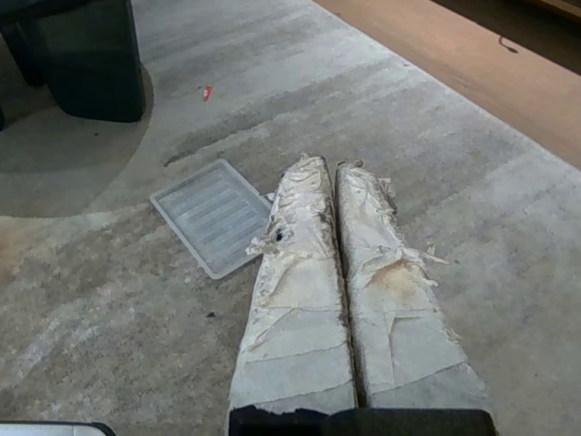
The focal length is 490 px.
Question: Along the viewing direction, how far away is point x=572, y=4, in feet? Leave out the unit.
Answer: 4.1

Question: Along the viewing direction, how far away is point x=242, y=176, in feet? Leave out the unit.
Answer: 3.5

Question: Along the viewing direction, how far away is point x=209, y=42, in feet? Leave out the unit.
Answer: 4.8

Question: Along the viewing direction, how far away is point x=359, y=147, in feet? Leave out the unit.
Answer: 3.6

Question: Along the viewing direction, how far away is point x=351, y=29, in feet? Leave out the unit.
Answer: 4.9

